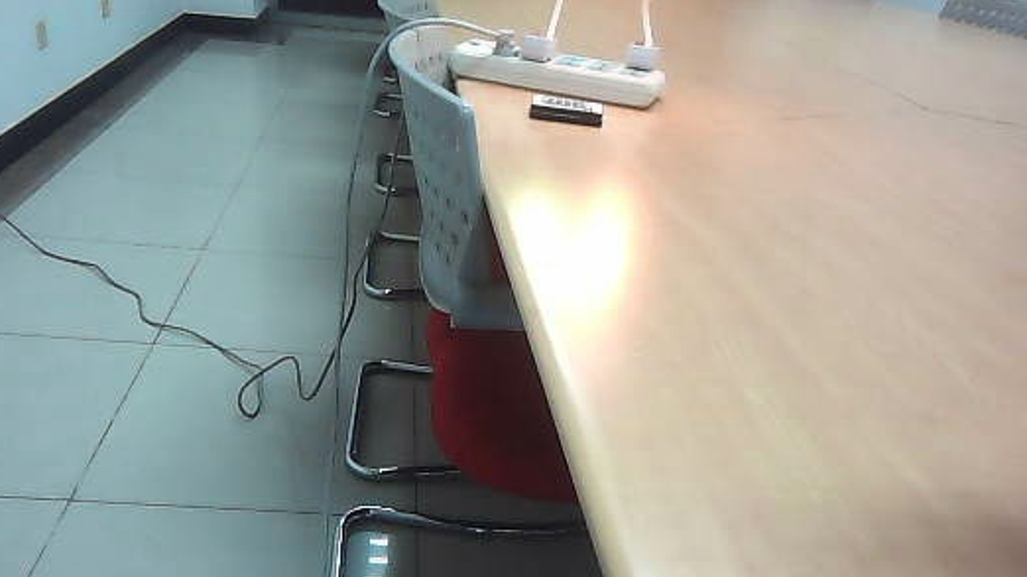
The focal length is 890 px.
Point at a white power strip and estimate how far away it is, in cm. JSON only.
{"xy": [601, 79], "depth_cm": 113.0}
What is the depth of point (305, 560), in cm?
151.0
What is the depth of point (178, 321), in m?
2.235
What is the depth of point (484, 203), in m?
0.803
